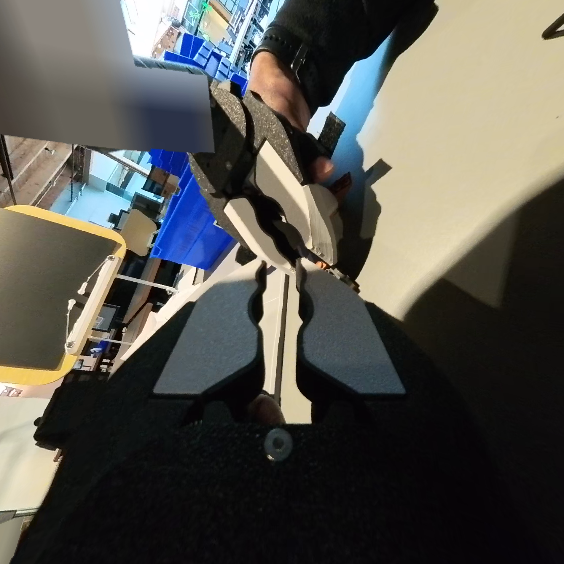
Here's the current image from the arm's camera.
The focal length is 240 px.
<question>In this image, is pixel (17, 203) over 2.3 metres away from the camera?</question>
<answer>Yes</answer>
